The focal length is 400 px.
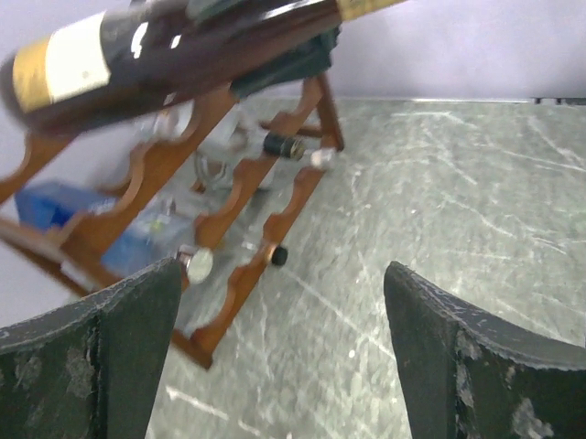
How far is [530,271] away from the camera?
1.488 ft

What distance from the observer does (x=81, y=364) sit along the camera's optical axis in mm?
82

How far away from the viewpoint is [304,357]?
469 millimetres

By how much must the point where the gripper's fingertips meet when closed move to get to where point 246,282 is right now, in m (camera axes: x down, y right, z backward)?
(0.067, -0.058, -0.388)

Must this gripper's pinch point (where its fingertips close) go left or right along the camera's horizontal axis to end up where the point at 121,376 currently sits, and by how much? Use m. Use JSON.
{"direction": "left", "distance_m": 0.039}

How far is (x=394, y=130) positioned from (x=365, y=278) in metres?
0.301

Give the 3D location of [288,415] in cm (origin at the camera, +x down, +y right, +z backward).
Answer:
(21.6, -0.4, -43.1)

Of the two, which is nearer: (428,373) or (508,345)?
(508,345)

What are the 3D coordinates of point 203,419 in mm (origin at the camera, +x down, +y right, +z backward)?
(232, -103, -456)

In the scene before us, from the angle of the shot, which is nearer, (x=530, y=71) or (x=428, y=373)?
(x=428, y=373)

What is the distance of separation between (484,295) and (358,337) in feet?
0.504

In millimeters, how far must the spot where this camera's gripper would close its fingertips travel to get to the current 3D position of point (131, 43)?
204

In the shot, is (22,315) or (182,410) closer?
(182,410)

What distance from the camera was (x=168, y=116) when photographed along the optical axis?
38.7 centimetres

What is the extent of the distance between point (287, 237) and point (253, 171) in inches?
5.41

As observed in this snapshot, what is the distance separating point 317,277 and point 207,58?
13.52 inches

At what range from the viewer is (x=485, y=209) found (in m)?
0.526

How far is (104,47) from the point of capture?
0.267 metres

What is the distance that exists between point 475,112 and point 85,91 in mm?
594

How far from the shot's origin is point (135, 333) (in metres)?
0.109

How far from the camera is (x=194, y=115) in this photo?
40.9 centimetres

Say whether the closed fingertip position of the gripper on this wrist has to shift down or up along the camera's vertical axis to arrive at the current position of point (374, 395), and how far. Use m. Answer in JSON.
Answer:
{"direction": "down", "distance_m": 0.170}

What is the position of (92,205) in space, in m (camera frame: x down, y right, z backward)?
(-0.016, -0.228, -0.451)

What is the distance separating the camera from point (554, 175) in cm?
52.9

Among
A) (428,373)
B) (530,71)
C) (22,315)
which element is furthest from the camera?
(530,71)

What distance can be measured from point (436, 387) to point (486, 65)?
723mm

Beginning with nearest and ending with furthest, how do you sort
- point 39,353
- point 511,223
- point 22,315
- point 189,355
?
1. point 39,353
2. point 189,355
3. point 511,223
4. point 22,315
